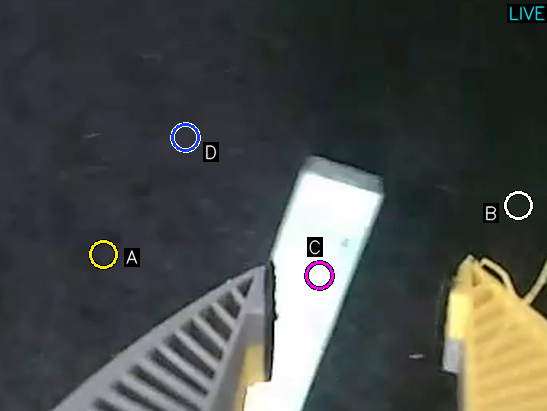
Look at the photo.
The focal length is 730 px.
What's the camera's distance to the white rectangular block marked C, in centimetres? 16 centimetres.
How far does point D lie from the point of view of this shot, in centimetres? 17 centimetres.
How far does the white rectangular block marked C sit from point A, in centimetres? 5 centimetres.
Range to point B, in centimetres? 16 centimetres.
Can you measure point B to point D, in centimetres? 8 centimetres.
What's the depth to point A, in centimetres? 18 centimetres.
